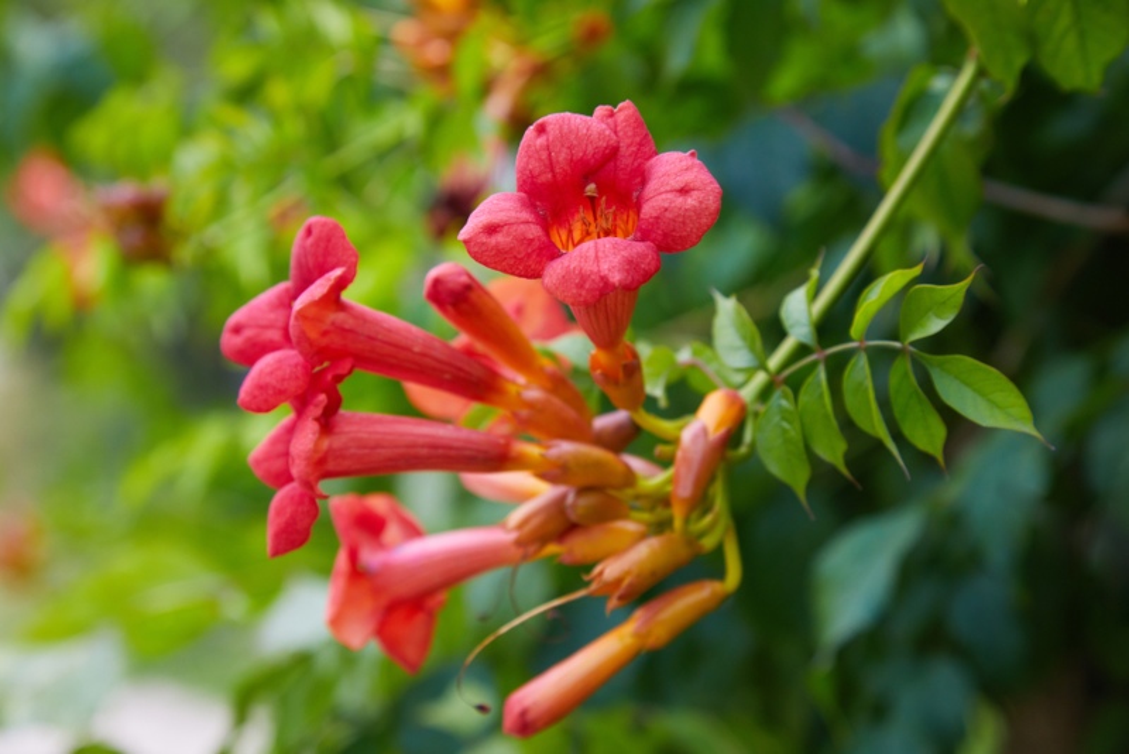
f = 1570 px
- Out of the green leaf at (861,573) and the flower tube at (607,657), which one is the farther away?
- The green leaf.
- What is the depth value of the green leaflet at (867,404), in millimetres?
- ~296 mm.
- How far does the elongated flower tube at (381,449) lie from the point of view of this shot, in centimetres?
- ~31.0 cm.
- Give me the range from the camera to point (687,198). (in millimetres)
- ~269 mm.
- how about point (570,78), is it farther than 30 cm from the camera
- Yes.
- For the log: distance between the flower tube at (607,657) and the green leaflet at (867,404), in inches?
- ~2.9 in.
